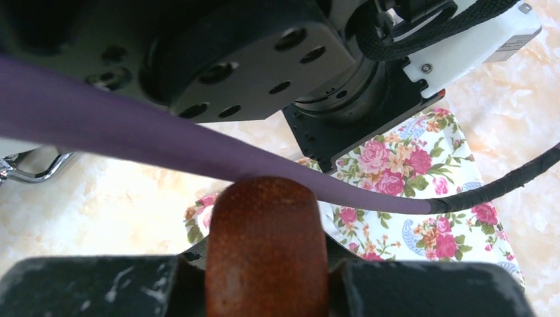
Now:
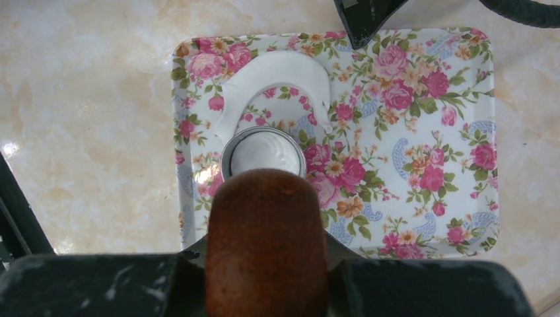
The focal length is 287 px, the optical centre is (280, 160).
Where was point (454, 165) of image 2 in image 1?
[460, 227]
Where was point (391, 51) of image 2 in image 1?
[371, 147]
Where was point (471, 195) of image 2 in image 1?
[486, 248]
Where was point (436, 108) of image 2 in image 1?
[427, 183]
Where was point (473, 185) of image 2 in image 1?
[484, 239]
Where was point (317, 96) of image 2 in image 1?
[320, 211]
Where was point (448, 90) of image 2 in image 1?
[432, 163]
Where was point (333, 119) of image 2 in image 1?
[340, 225]
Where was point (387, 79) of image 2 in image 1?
[376, 172]
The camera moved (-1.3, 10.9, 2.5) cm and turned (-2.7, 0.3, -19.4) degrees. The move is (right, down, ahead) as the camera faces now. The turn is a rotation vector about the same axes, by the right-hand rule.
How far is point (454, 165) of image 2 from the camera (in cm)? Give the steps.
In image 1: (460, 227)
Lens distortion: small
With the camera's turn undone = (460, 227) rotated by (2.7, -0.3, 19.4) degrees = (426, 267)
Shift in y = 267 − 165 = 102 px
Pixels from centre = 267 − 160 = 107 px
Depth = (focal length × move down − pixels from centre × move ahead) ÷ shift = (287 × 10.9 − 107 × 2.5) ÷ 102 = (3128.3 − 267.5) ÷ 102 = 2860.8 ÷ 102 = 28.0 cm
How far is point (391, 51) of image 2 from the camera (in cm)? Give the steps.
In image 1: (371, 147)
Lens distortion: small
With the camera's turn undone = (371, 147) rotated by (2.7, -0.3, 19.4) degrees = (371, 164)
Shift in y = 164 − 51 = 113 px
Pixels from centre = 164 − 160 = 4 px
Depth = (focal length × move down − pixels from centre × move ahead) ÷ shift = (287 × 10.9 − 4 × 2.5) ÷ 113 = (3128.3 − 10) ÷ 113 = 3118.3 ÷ 113 = 27.6 cm
